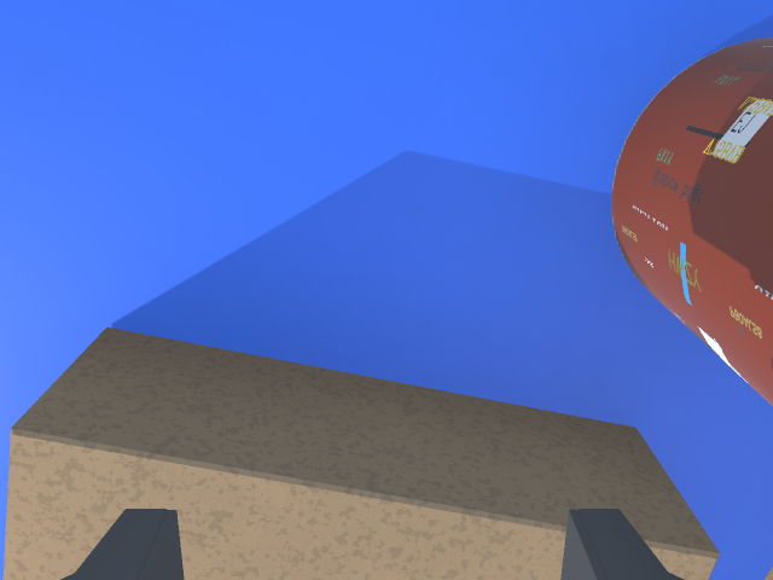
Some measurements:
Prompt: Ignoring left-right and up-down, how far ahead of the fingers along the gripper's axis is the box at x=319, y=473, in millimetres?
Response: 42 millimetres

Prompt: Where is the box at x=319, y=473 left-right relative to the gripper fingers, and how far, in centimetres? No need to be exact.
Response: left: 1 centimetre

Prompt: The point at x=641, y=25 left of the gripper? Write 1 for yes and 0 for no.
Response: 0

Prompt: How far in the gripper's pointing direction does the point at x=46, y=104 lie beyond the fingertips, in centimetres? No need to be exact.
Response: 9 centimetres

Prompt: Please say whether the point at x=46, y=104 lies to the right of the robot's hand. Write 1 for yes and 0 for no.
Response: 0

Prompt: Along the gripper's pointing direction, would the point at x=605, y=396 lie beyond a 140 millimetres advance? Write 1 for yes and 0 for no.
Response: 0

